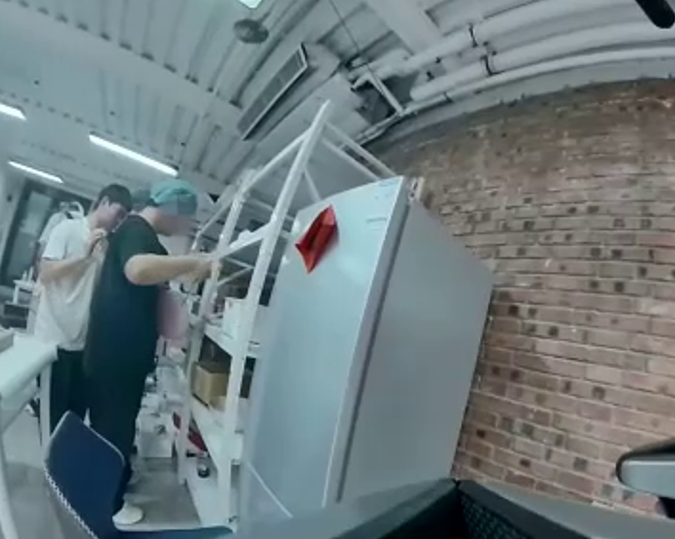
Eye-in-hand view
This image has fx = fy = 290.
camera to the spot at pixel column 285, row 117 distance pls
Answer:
I'd say 7.4 ft.
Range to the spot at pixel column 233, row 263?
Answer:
6.3 ft or so.
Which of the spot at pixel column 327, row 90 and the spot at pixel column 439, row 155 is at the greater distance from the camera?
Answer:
It would be the spot at pixel column 327, row 90.
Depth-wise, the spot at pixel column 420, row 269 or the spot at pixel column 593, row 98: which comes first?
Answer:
The spot at pixel column 420, row 269, I think.
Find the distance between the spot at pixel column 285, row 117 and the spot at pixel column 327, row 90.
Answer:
Straight line: 1.7 ft.
